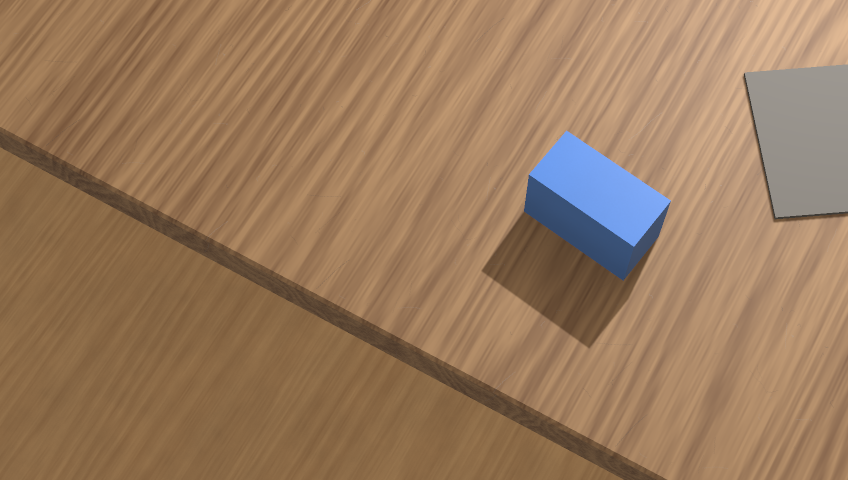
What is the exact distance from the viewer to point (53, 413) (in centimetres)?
135.2

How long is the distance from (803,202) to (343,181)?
0.247 metres

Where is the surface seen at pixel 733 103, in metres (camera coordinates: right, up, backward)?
(0.172, 0.076, -0.782)

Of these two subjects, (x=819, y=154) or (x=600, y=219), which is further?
(x=819, y=154)

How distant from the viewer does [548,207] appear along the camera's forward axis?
0.730 metres

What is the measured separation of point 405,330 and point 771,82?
0.251 m

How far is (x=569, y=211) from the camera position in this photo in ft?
2.351

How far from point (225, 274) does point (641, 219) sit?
77.3cm

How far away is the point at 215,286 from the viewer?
1407mm

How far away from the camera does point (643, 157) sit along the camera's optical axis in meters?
0.768

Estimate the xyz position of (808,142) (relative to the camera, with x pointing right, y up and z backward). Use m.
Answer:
(0.210, 0.053, -0.768)

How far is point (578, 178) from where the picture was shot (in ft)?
2.343

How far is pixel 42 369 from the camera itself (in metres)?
1.371

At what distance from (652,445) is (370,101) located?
9.62 inches

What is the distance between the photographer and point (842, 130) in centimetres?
77.1

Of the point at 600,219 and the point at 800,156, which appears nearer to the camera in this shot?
the point at 600,219

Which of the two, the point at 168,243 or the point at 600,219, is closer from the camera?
the point at 600,219
